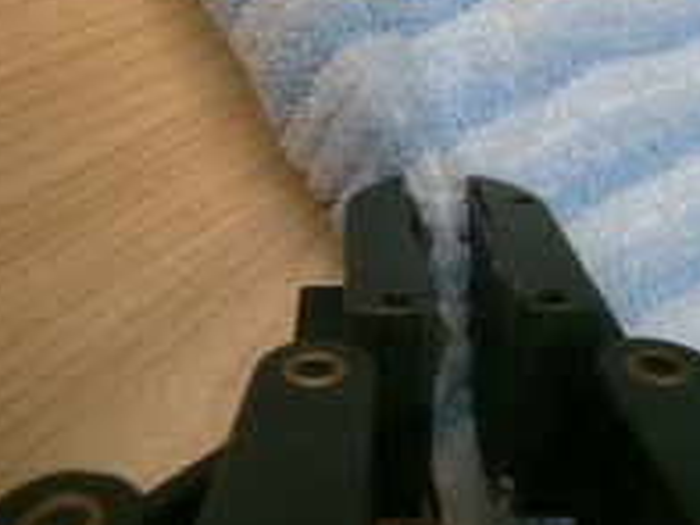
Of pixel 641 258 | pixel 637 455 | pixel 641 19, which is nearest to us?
pixel 637 455

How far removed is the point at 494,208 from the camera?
0.089m

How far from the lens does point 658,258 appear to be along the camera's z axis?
3.83 inches

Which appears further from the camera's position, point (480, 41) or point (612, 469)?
point (480, 41)

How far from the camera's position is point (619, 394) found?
67mm

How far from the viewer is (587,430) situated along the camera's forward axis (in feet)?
0.247

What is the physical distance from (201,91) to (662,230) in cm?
7.5

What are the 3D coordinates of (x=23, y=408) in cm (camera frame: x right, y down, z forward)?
(-4.3, 1.9, 10.4)

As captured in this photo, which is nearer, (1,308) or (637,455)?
(637,455)

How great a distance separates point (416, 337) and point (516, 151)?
0.114 feet

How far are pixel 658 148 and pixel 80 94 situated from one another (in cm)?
8.9

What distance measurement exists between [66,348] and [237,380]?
0.079 feet

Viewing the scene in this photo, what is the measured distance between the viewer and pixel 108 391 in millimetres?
107

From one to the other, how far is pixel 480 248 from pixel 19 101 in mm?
80

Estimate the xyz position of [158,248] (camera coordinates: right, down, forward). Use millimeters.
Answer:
(-28, -2, 116)

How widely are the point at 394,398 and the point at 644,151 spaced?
5.2 cm

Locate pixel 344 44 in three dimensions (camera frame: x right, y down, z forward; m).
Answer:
(-0.001, -0.028, 0.096)

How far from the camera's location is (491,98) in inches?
3.93

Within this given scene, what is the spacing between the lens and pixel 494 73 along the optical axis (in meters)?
0.101

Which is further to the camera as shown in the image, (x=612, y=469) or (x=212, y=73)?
(x=212, y=73)

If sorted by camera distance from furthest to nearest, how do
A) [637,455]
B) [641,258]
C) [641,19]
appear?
[641,19] → [641,258] → [637,455]

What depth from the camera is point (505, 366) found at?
78mm

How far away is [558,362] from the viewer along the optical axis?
76mm
